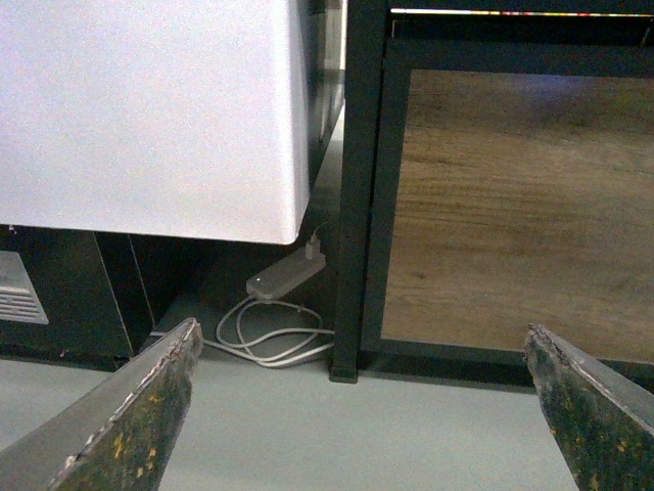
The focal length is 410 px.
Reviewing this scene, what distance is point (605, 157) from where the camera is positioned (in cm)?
46.2

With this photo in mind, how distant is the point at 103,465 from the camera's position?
64 mm

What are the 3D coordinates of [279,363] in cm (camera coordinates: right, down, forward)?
(-9.1, 22.1, 78.9)

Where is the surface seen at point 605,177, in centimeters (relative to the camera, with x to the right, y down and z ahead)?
(32.9, -8.5, 47.5)

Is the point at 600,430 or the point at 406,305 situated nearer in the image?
the point at 600,430

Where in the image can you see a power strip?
(287,274)

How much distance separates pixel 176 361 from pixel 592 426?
0.084 m

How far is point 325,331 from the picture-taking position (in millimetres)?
834

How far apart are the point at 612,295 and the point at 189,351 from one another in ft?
2.090

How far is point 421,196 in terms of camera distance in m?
0.516

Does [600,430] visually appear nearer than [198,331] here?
Yes

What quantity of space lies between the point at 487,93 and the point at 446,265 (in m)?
0.230

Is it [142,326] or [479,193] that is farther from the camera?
[142,326]

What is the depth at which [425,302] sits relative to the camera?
0.607m

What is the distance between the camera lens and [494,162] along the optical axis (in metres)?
0.481

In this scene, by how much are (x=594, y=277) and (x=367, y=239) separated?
1.024ft

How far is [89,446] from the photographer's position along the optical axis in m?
0.061

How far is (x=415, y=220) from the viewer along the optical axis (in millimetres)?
535
